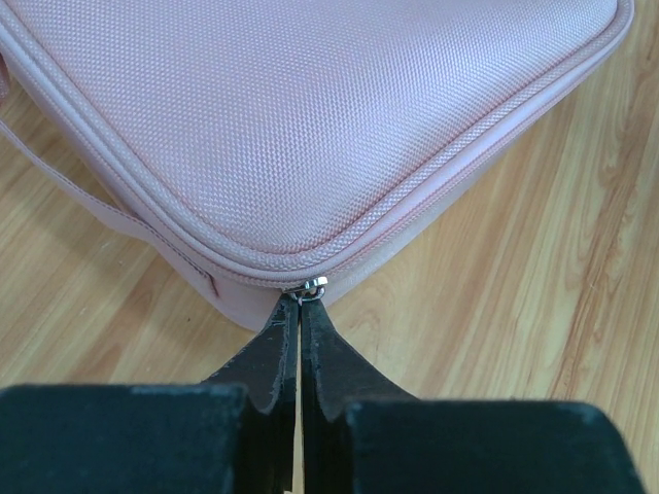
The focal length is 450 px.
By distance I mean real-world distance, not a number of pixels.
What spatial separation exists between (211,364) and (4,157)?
0.149 meters

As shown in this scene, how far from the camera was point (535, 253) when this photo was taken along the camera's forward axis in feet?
0.831

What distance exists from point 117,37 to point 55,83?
0.025m

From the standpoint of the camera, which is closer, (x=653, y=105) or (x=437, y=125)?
(x=437, y=125)

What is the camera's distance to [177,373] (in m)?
0.198

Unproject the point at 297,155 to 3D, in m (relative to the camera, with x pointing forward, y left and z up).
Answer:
(0.136, 0.010, 0.028)

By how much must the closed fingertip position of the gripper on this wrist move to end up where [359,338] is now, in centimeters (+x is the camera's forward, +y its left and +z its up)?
(7.1, -2.5, -2.6)

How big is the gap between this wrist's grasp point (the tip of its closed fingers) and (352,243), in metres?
0.031

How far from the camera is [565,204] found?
268 mm

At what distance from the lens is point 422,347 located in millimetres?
224

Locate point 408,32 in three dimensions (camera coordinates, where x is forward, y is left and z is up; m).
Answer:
(0.161, -0.028, 0.077)

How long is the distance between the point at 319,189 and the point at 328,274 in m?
0.025

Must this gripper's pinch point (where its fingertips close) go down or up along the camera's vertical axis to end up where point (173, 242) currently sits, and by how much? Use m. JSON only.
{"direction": "up", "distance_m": 0.020}

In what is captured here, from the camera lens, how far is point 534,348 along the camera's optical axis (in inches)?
9.23

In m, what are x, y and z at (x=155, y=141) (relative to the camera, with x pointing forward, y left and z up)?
(0.130, 0.052, 0.032)

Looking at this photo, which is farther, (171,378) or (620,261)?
(620,261)

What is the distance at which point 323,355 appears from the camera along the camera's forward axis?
0.093 metres

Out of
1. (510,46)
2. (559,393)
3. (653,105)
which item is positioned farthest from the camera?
(653,105)

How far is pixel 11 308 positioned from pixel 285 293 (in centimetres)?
14.4

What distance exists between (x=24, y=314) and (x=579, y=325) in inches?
10.91

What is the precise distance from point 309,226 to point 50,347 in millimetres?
143

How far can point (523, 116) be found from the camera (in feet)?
0.520

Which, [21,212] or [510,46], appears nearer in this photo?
[510,46]

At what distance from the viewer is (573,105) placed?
29.5cm

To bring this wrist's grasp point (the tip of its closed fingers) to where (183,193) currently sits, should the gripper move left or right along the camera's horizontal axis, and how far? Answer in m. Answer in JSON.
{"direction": "left", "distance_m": 0.033}

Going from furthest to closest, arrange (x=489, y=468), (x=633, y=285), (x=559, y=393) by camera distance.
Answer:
(x=633, y=285) → (x=559, y=393) → (x=489, y=468)

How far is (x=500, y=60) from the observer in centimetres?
16.3
